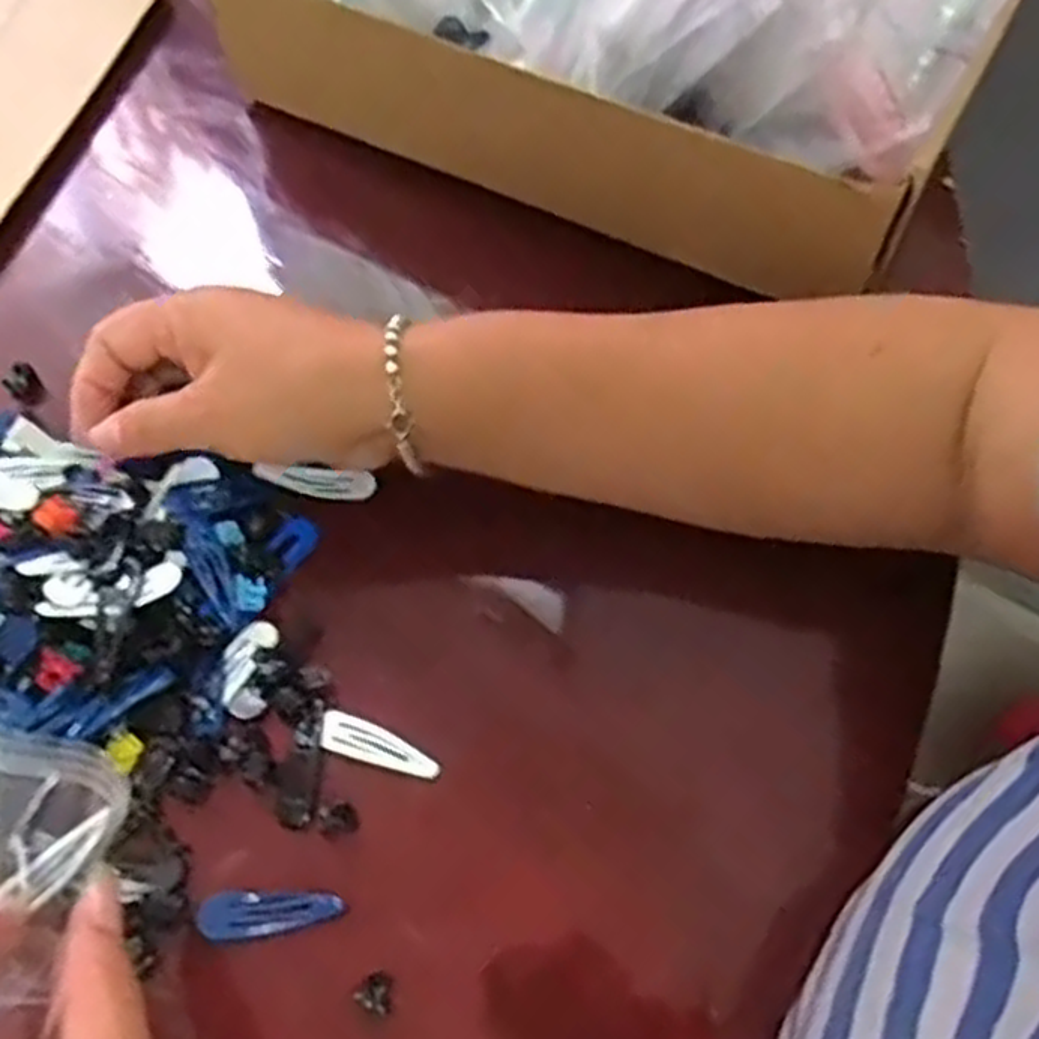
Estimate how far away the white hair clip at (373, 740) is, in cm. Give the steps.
Endpoints: (320, 726), (440, 768)
True span ≈ 4.5 cm
Span in pixels = sqrt((440 - 320)^2 + (768 - 726)^2) = 127 px
Focal length ≈ 1020 px
Distance from the camera = focal length * true span / span in pixels = 1020 * 4.5 / 127 = 36.1 cm
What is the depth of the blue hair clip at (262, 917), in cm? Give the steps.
Endpoints: (194, 915), (342, 914)
True span ≈ 4.9 cm
Span in pixels = sqrt((342 - 194)^2 + (915 - 914)^2) = 148 px
Distance from the camera = focal length * true span / span in pixels = 1020 * 4.9 / 148 = 33.8 cm
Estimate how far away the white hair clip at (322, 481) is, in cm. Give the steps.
Endpoints: (252, 473), (377, 487)
True span ≈ 5.0 cm
Span in pixels = sqrt((377 - 252)^2 + (487 - 473)^2) = 126 px
Distance from the camera = focal length * true span / span in pixels = 1020 * 5.0 / 126 = 40.5 cm
